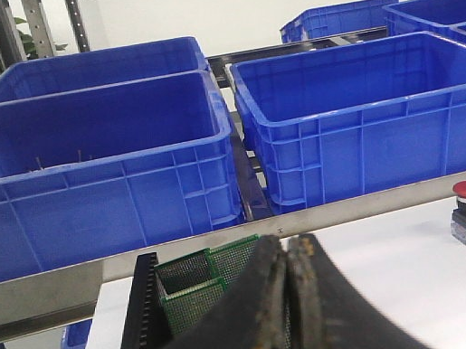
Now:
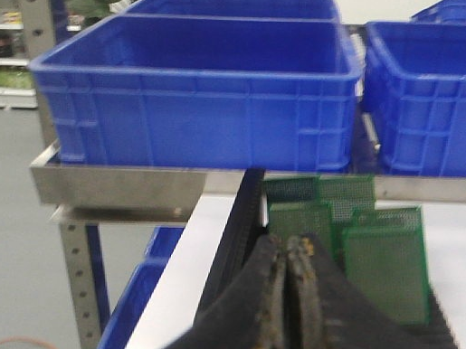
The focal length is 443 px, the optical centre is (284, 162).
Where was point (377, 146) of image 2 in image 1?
[264, 187]
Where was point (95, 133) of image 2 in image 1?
out of view
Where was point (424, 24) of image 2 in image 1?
[283, 57]
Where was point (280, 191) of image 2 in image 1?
[173, 271]
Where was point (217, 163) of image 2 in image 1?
[111, 246]
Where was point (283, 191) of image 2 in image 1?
[176, 270]
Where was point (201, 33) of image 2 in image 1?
[65, 109]
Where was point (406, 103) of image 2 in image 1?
[277, 147]
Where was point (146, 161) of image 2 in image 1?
[33, 265]
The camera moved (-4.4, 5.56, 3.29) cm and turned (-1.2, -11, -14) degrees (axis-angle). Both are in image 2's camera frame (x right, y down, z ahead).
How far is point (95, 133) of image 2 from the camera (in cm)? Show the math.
In image 1: out of view, so can't triangulate
Depth: about 59.9 cm
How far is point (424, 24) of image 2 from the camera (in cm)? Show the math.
In image 1: (283, 57)
Lens distortion: small
Without the rotation = (283, 57) rotated by (1.2, 11, 14) degrees = (396, 58)
Shift in y = 58 - 24 = 34 px
Pixels from centre = 58 - 162 = -104 px
Depth = (focal length * move down - pixels from centre * move ahead) / shift = (443 * 5.56 - (-104) * 3.29) / 34 = (2463.08 - (-342.16)) / 34 = 2805.24 / 34 = 82.5 cm
